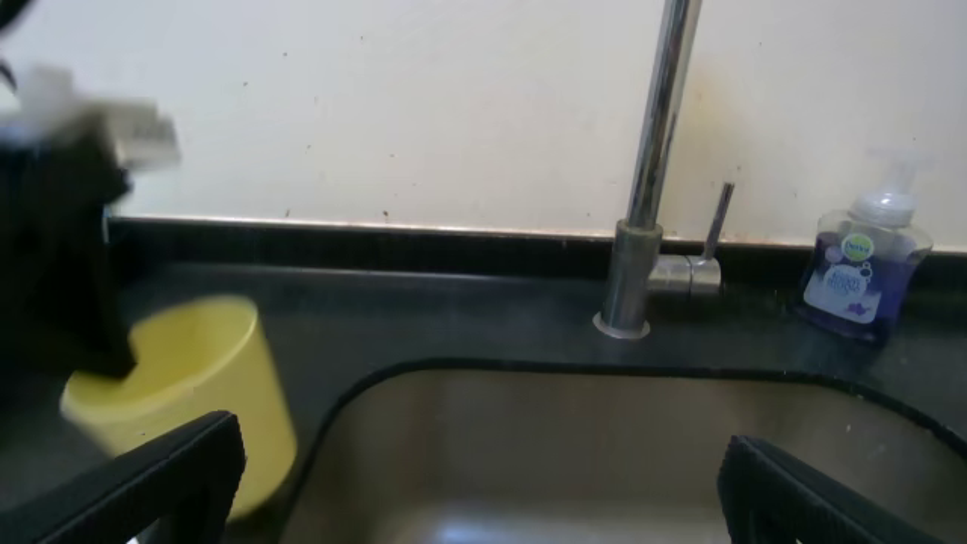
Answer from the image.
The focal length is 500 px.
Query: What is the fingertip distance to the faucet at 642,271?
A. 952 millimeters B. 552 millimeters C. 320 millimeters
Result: C
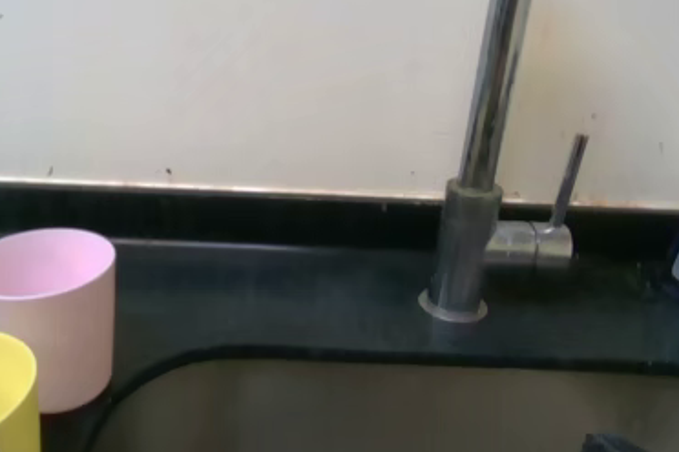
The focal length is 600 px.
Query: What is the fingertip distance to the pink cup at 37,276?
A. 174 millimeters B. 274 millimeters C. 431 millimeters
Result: B
